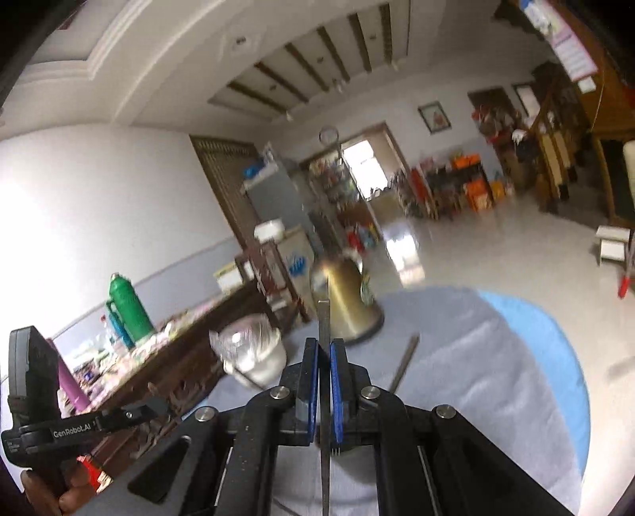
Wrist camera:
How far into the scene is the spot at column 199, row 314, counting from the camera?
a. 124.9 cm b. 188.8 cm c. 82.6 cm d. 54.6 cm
c
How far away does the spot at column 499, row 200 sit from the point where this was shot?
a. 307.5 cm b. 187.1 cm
a
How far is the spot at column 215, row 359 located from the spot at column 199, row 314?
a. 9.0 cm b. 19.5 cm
b
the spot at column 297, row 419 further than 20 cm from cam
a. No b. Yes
a
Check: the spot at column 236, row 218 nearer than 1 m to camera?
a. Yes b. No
b
